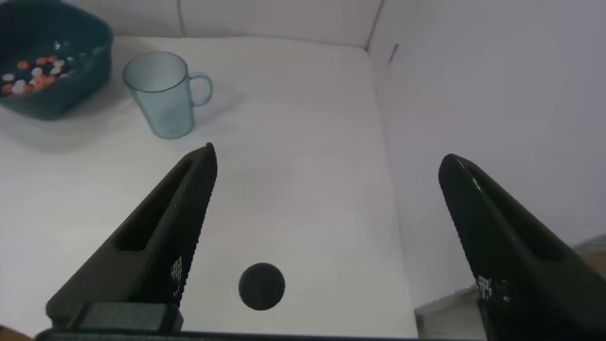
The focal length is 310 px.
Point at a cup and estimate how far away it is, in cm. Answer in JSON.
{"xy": [156, 76], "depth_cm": 44.4}
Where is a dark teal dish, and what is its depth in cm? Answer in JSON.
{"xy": [47, 28], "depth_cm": 53.6}
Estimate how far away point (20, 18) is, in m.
0.513
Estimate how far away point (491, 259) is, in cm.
8.9
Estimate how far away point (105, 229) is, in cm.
40.6
